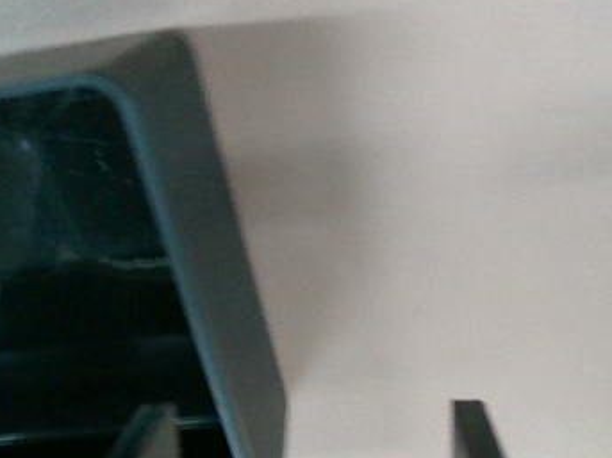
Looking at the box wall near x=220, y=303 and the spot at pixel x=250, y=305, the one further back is the spot at pixel x=250, y=305.
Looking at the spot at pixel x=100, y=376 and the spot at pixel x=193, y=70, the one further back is the spot at pixel x=100, y=376.
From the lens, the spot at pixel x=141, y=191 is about 33.3 cm away.
